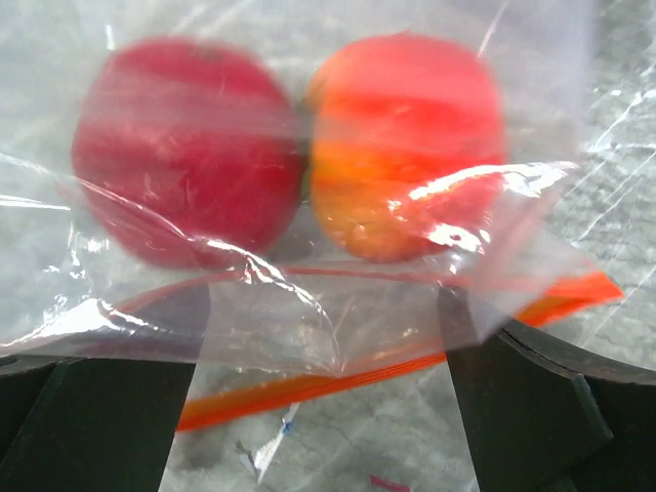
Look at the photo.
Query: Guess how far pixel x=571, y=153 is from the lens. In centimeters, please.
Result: 21.1
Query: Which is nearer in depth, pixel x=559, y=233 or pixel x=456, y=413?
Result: pixel x=456, y=413
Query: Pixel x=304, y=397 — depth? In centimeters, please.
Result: 16.5
